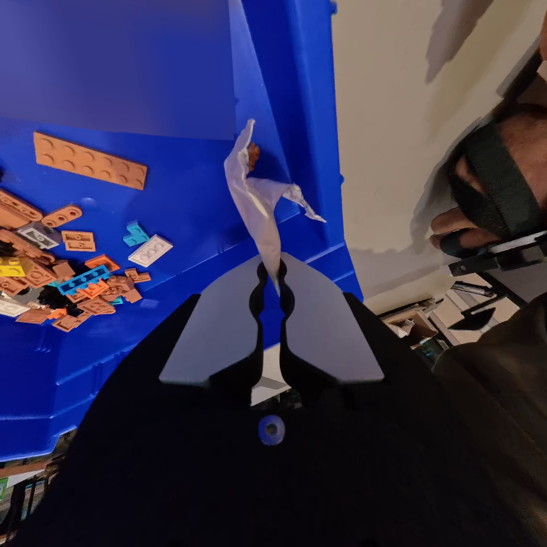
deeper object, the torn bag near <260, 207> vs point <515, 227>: Point <515, 227>.
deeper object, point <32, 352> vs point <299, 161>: Point <32, 352>.
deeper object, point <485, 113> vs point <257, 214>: Point <485, 113>.
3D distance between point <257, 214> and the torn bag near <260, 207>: 0.5 cm.
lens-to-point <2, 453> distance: 16.1 cm.
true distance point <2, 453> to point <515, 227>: 42.7 cm.
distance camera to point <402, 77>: 15.7 cm.
